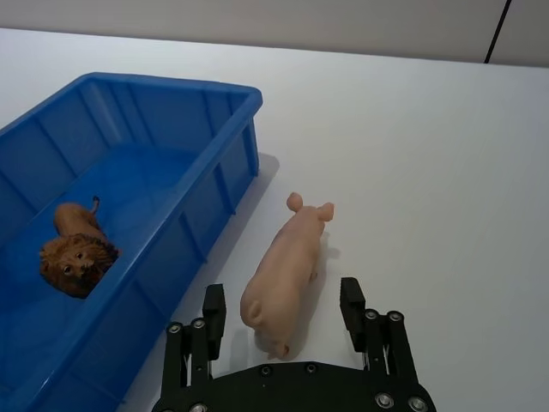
**Question:** depth check: the blue box @ 155,81 vs the spot at 69,272, which is farther
**Answer:** the blue box @ 155,81

**Question:** Please report the distance between the lens and the brown lion doll @ 78,249.
**Answer:** Close to 0.173 meters.

**Question:** Would you say the table @ 429,129 or the pink pig doll @ 283,275 is farther from the camera?
**Answer:** The table is deeper.

**Question:** In this picture, how far from the camera is the spot at 39,301?
**Answer:** 0.230 meters or so.

**Question:** Check: the spot at 246,318 nearer than 0.3 meters to camera? True or false?
**Answer:** True

**Question:** Camera distance of the spot at 216,136?
**Answer:** The camera is 0.222 meters from the spot at 216,136.

